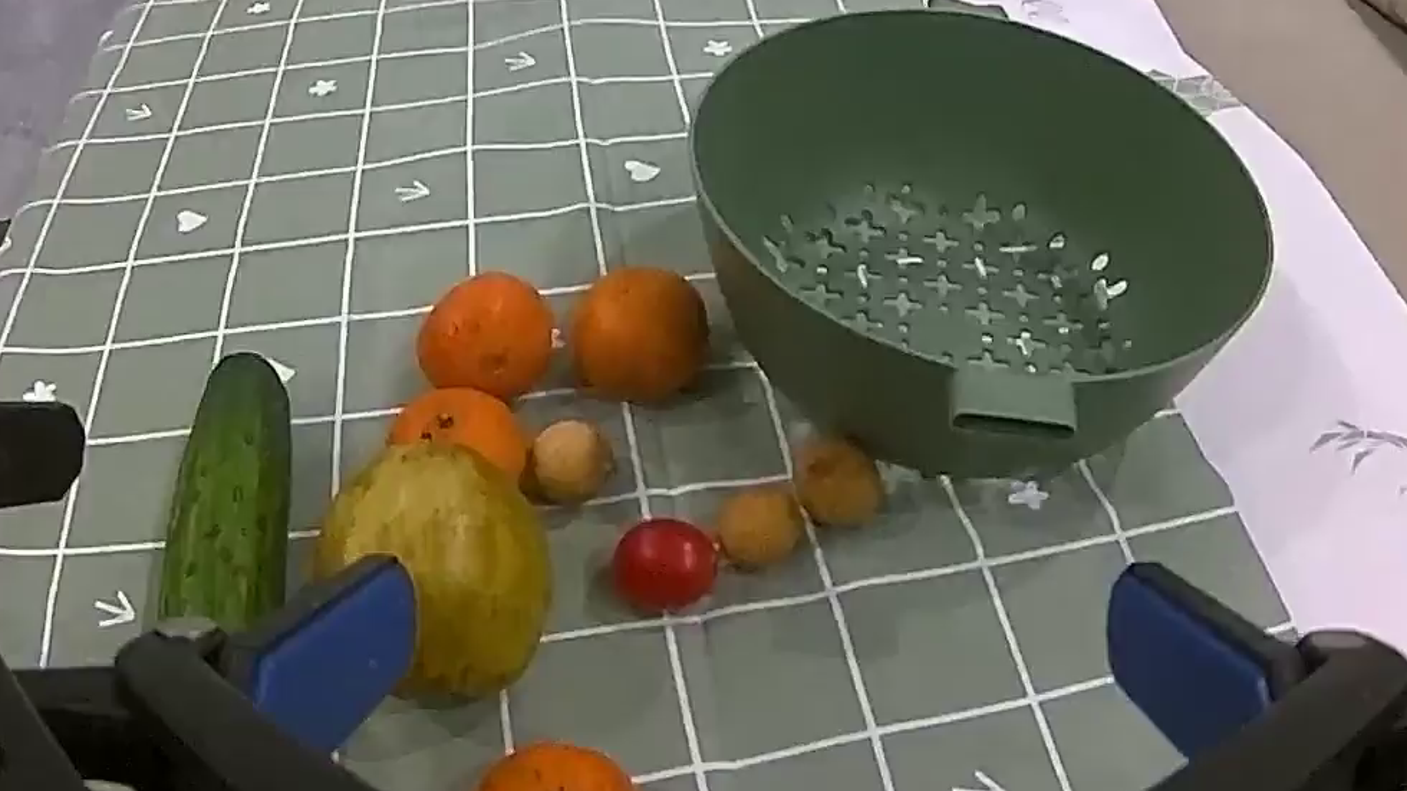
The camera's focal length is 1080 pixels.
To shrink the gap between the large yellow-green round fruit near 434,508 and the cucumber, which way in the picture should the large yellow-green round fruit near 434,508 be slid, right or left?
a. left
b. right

a

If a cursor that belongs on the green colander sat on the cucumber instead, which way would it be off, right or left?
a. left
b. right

a

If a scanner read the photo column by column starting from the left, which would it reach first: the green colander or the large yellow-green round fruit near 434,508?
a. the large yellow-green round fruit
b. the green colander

a

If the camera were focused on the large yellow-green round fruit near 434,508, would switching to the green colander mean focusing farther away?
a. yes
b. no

a

